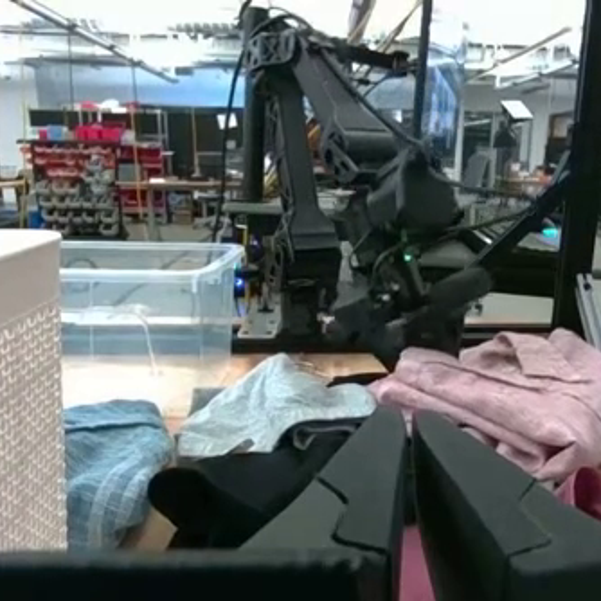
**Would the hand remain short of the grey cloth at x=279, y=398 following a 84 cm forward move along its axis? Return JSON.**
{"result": false}

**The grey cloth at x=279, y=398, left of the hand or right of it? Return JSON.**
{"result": "left"}

